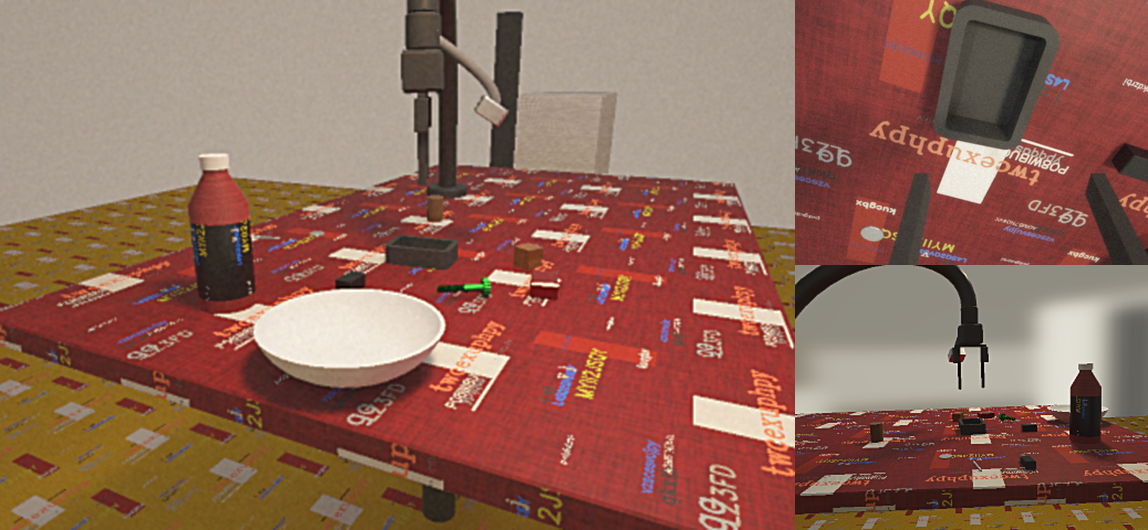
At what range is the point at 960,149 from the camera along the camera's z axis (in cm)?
24.4

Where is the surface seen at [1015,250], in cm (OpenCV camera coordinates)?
(4.9, 13.3, 32.2)

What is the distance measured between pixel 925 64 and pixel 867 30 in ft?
0.144

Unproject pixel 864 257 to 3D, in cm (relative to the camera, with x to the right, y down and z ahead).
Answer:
(-12.4, 14.5, 33.6)

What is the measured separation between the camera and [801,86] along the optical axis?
215 millimetres

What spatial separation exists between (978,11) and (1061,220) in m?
0.228

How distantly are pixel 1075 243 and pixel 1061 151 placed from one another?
13.2cm

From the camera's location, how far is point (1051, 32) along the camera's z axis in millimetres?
162

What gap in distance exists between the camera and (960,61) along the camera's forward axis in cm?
19.6

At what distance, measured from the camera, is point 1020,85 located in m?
0.205

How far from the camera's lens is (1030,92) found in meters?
0.184

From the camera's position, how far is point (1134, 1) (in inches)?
6.86

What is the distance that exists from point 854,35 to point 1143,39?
19.7 cm

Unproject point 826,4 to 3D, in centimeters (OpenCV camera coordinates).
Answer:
(-9.3, -8.2, 18.1)

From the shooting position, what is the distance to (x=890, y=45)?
0.640ft

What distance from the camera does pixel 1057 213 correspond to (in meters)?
0.287
